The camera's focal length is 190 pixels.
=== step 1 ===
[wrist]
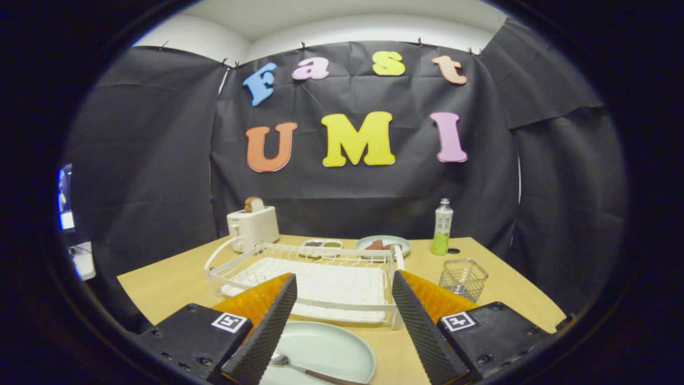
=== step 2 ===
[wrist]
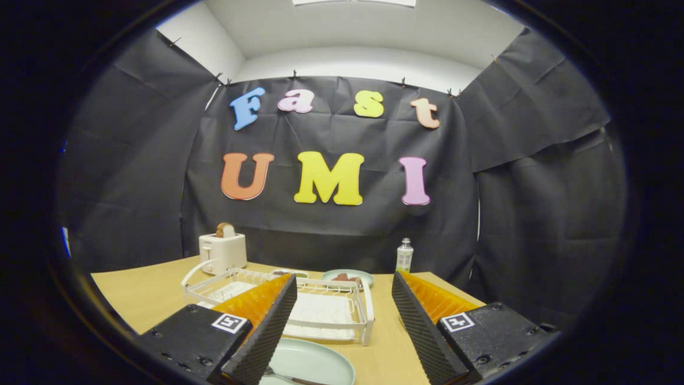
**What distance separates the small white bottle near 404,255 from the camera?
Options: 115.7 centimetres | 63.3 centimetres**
63.3 centimetres

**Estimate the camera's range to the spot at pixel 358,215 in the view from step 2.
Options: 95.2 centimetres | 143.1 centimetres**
95.2 centimetres

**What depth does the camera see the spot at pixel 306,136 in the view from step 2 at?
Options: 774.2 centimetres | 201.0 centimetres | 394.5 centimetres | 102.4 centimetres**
102.4 centimetres

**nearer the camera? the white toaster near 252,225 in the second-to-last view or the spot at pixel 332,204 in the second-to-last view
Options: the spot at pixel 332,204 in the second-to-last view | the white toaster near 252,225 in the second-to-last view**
the white toaster near 252,225 in the second-to-last view

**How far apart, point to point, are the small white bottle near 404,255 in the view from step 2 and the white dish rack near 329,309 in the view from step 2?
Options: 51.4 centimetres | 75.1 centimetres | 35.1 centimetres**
35.1 centimetres

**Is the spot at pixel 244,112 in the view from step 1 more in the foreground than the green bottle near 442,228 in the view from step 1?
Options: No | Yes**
No

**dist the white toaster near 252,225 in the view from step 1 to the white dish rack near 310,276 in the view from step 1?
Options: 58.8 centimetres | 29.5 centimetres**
29.5 centimetres

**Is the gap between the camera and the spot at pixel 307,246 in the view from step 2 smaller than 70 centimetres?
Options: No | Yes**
No

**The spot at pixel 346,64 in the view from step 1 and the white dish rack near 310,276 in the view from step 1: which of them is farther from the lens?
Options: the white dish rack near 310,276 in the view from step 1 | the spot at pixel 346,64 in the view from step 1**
the spot at pixel 346,64 in the view from step 1

